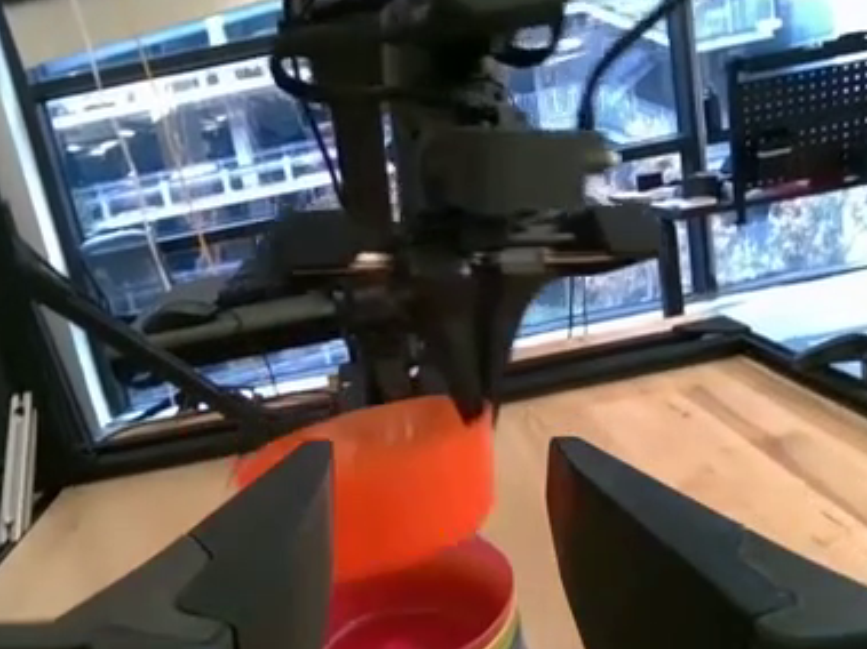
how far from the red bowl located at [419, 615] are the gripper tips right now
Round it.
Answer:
around 0.31 meters
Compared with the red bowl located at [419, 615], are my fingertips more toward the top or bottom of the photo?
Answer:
top
